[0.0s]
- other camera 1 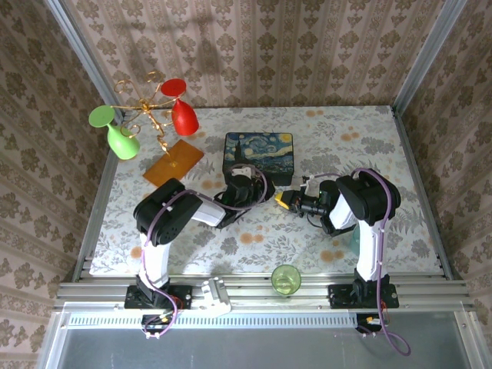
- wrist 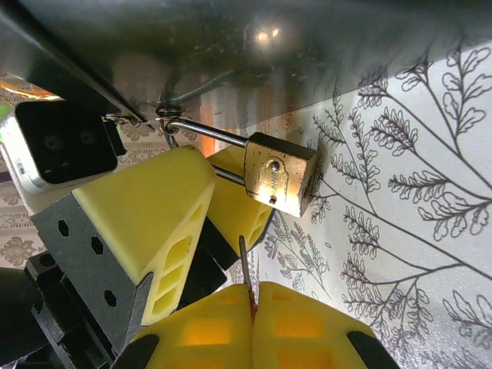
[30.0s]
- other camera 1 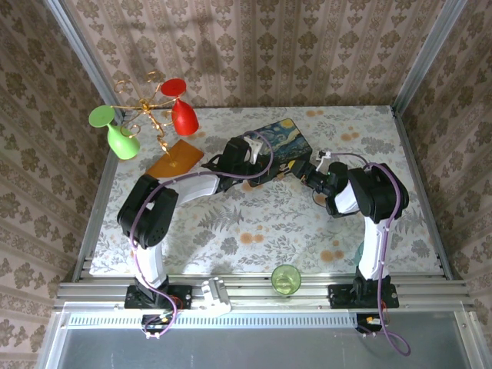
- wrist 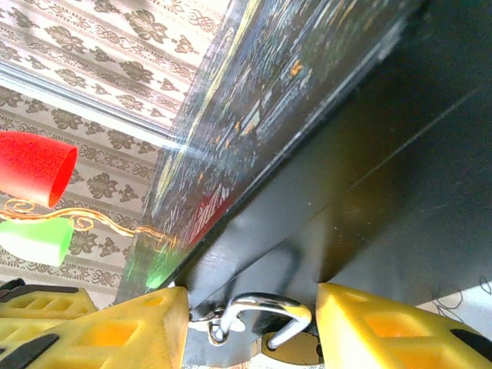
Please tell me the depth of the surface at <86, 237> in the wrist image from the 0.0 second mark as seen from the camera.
3.5 inches
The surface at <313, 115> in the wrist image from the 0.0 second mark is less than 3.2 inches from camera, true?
no
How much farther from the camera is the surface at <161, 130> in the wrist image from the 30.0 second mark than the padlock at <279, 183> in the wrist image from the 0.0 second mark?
27.8 inches
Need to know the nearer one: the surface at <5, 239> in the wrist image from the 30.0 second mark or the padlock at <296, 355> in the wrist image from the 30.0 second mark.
the padlock at <296, 355> in the wrist image from the 30.0 second mark
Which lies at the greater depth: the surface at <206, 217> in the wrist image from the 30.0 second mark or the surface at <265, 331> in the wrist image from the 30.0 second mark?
the surface at <265, 331> in the wrist image from the 30.0 second mark
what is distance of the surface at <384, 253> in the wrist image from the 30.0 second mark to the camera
3.0 inches
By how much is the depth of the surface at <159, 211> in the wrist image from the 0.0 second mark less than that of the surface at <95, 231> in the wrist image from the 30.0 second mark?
25.4 inches
